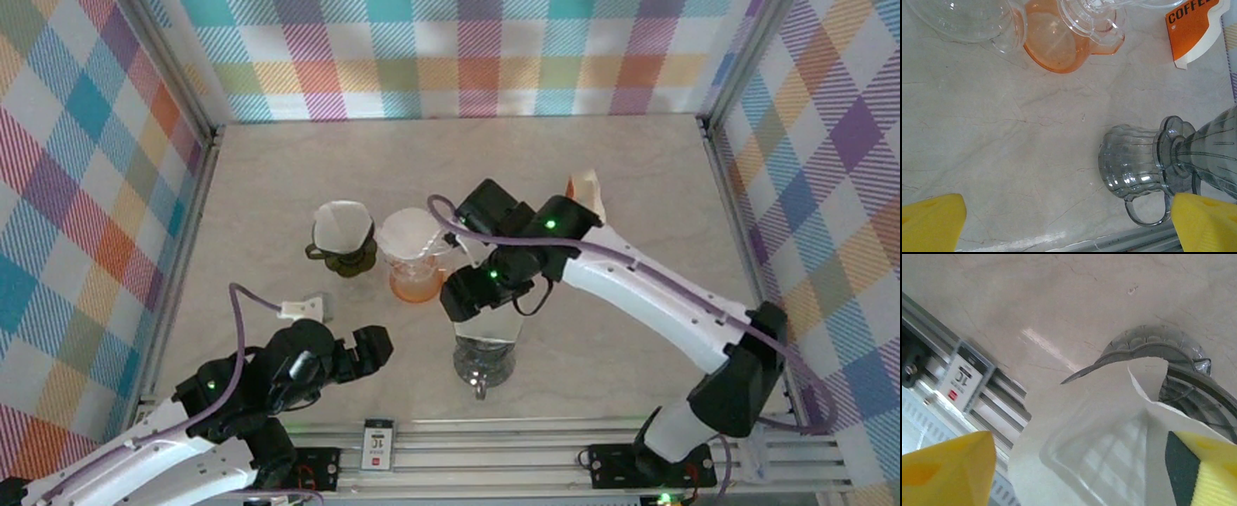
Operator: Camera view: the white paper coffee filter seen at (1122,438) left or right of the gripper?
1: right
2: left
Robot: 1
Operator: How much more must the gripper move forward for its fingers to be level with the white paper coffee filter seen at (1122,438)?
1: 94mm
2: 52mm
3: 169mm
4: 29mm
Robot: 2
